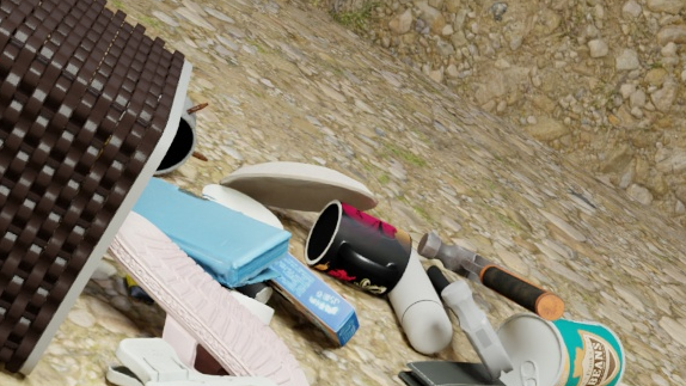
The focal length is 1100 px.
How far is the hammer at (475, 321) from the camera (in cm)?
128.2
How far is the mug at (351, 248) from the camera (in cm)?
127.2
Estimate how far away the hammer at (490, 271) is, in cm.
128.3
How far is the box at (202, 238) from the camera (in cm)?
103.2
